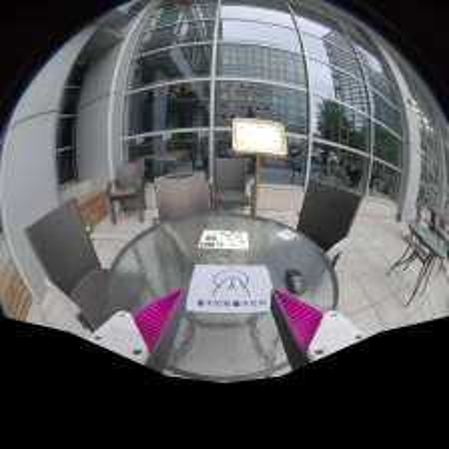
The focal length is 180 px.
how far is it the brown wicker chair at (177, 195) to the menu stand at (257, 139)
~87.1 centimeters.
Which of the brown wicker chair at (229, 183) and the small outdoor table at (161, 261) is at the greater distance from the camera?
The brown wicker chair.
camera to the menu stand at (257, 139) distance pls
~123.2 centimeters.
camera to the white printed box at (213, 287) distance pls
~53.3 centimeters.
